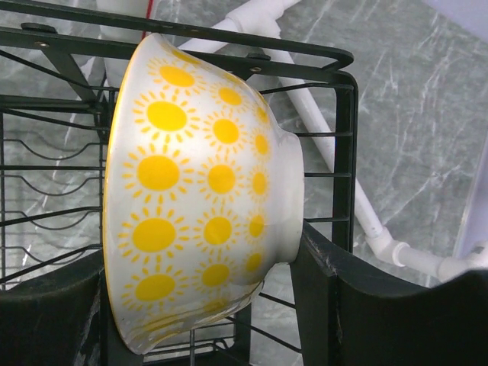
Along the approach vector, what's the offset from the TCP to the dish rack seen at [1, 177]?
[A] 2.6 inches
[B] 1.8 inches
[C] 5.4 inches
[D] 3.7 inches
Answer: [C] 5.4 inches
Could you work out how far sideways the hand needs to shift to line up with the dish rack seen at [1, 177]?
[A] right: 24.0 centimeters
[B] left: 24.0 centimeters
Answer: [B] left: 24.0 centimeters
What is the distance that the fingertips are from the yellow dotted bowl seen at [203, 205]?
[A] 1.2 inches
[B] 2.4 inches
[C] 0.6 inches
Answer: [B] 2.4 inches
